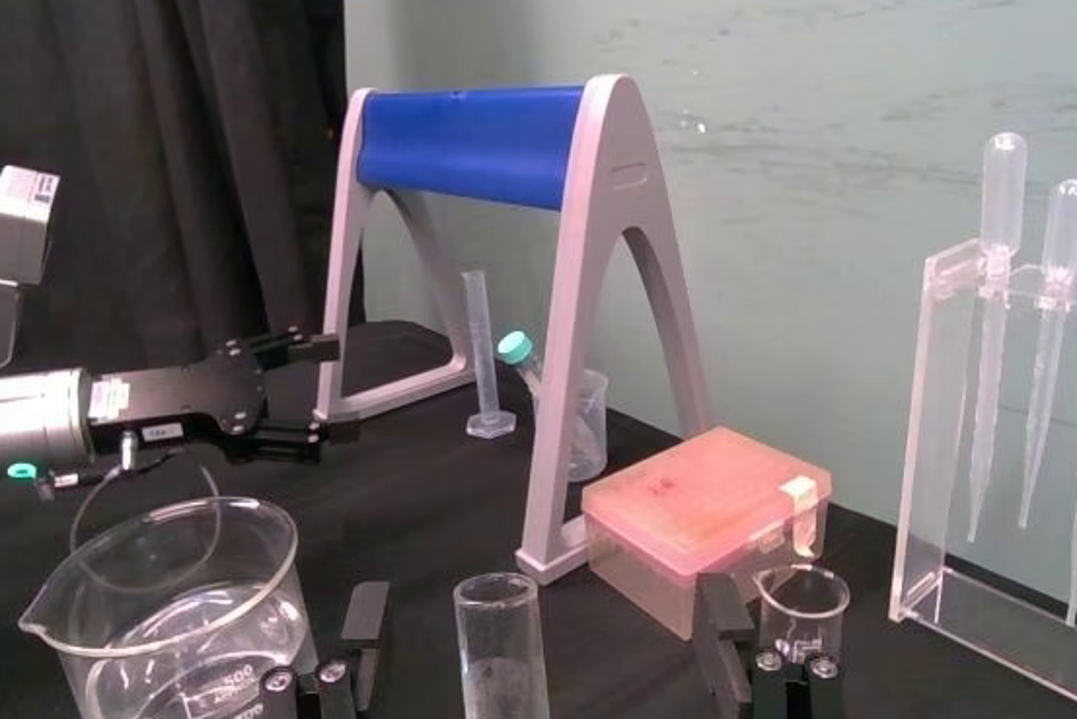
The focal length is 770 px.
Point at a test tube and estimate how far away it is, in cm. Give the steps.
Pixel: (487, 423)
Edge pixels: (487, 300), (491, 436)
Size in pixels = √((491 − 487)² + (436 − 300)²) = 136 px
Actual size ≈ 11.3 cm
Depth = focal length × actual size / size in pixels = 770 × 11.3 / 136 = 64.0 cm
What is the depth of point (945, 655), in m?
0.364
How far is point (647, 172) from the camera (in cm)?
42.1
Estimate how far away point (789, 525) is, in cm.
41.1
